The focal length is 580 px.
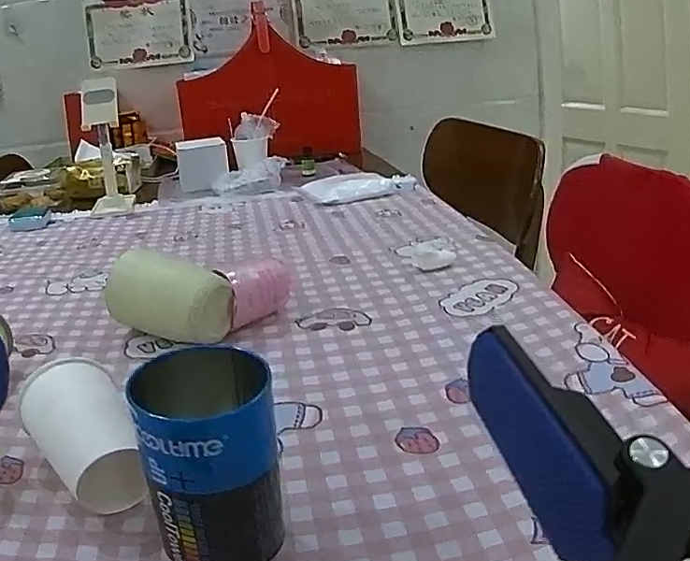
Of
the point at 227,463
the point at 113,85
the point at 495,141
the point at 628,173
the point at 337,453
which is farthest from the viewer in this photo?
the point at 495,141

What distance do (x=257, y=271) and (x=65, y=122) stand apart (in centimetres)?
110.5

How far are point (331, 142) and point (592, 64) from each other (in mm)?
1556

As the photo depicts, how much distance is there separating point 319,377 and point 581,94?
89.92 inches

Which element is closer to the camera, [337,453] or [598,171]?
[337,453]

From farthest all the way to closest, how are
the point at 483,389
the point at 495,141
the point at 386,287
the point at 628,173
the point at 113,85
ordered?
the point at 495,141
the point at 113,85
the point at 628,173
the point at 386,287
the point at 483,389

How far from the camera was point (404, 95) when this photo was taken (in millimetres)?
1491

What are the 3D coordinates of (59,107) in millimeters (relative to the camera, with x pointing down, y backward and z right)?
(-440, -1324, -740)

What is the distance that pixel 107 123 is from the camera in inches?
35.14

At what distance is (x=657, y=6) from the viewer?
1.869 m

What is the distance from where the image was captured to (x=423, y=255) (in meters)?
0.662

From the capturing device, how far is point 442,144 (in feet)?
3.928

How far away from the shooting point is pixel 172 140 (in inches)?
54.95

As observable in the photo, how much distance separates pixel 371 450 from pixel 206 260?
0.409 m

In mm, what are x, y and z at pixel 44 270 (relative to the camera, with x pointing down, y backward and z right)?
(-2, -686, -390)

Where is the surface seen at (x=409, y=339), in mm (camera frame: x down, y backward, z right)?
(53, -508, 58)

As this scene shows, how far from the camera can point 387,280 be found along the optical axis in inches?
24.83

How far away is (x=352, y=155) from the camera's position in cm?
127.2

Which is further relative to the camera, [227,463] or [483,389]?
[227,463]

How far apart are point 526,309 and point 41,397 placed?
0.424 m

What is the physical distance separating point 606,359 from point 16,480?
1.459 feet

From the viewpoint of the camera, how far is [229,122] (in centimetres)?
123.0

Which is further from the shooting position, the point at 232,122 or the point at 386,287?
the point at 232,122
